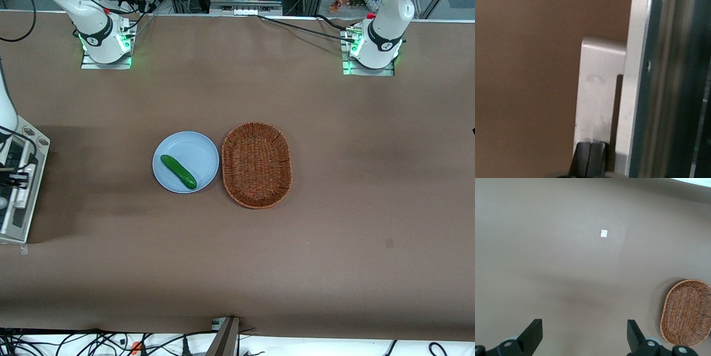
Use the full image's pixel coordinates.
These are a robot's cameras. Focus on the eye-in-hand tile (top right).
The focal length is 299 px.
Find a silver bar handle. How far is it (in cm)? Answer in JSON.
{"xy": [596, 90], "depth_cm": 17.0}
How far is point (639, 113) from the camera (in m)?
0.13
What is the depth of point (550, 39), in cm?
31.8
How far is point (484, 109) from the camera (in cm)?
33.2
